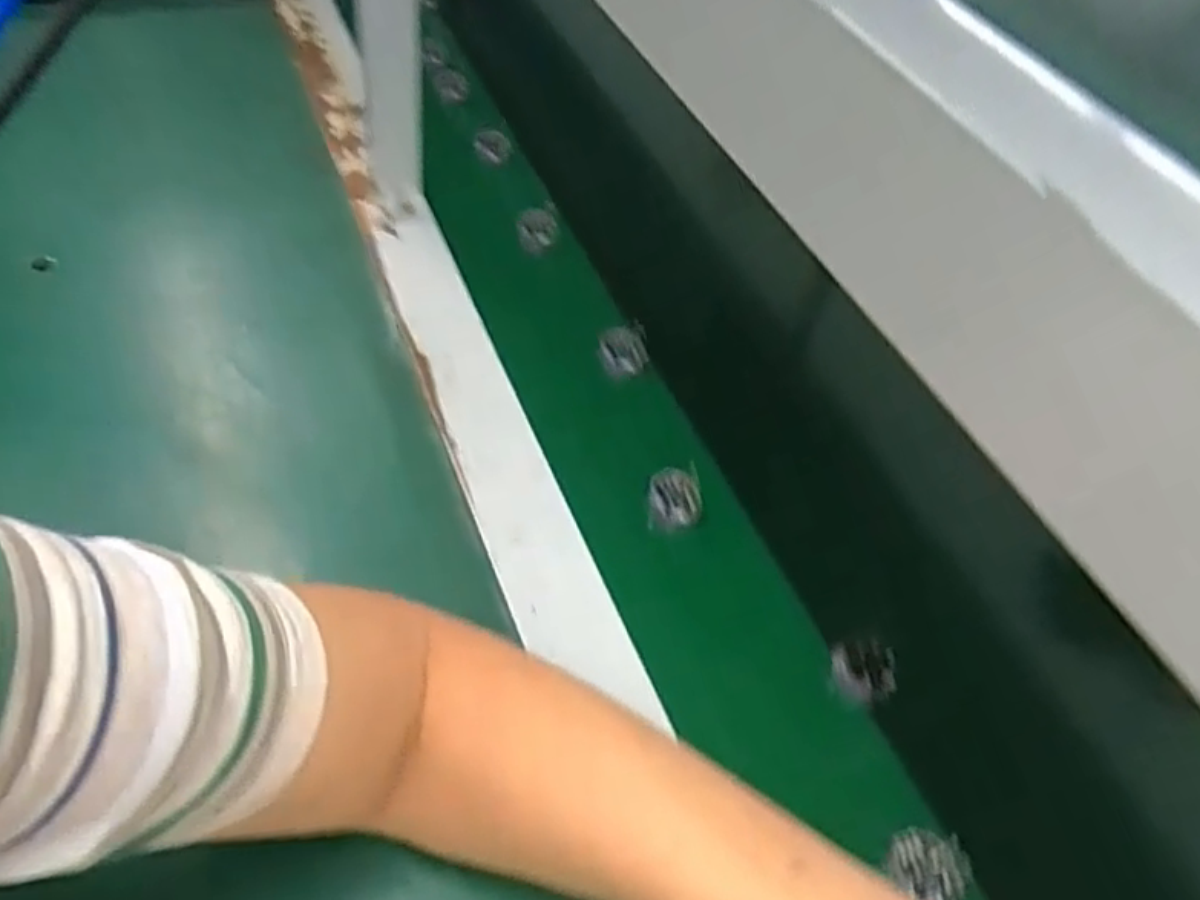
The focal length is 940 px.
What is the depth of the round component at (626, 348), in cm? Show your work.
Edge pixels: (623, 323), (623, 379)
True span: about 3.5 cm
Apparent span = 379 - 323 = 56 px
Depth = focal length * true span / apparent span = 940 * 3.5 / 56 = 58.8 cm
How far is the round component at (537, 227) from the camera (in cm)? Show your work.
Edge pixels: (537, 205), (537, 255)
True span: about 3.5 cm
Apparent span = 255 - 205 = 50 px
Depth = focal length * true span / apparent span = 940 * 3.5 / 50 = 65.8 cm
